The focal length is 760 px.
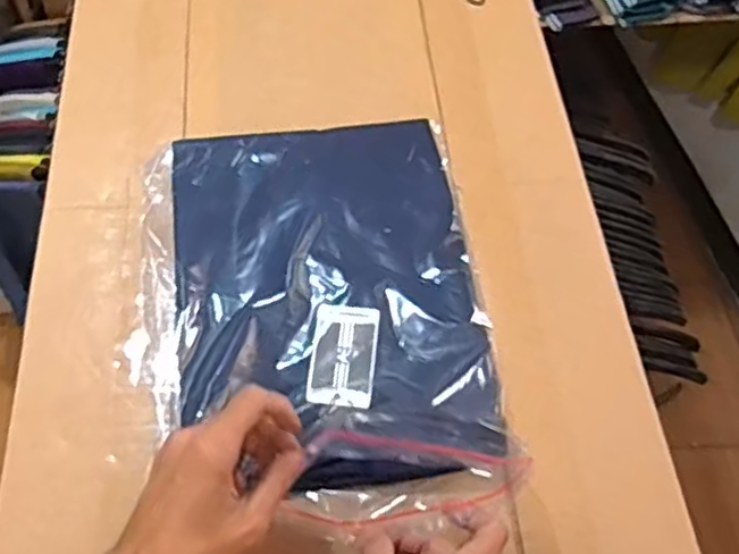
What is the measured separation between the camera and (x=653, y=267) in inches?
42.03

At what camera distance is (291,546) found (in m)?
0.534

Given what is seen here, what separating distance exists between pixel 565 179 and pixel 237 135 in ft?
1.020

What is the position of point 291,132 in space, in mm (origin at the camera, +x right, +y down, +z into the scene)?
(-79, -141, 740)

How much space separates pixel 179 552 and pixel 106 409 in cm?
19.1

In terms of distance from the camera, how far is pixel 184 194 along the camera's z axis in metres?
0.689

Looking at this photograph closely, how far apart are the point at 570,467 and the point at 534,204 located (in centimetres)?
23.8

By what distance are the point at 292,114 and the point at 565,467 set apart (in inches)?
16.59

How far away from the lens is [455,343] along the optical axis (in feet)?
1.980

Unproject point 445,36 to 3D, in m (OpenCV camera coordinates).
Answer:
(0.078, -0.255, 0.817)

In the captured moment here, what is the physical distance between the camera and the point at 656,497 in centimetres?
57.5

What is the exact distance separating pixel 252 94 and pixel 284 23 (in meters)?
0.108

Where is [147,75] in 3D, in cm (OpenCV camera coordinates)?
(-22.9, -20.5, 76.4)

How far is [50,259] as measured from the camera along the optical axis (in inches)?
25.71

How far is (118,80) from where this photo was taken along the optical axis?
75.6 cm

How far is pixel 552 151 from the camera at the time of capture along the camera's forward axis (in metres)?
0.734

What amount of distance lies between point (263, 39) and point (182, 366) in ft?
1.280

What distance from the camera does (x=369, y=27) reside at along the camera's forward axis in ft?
2.714
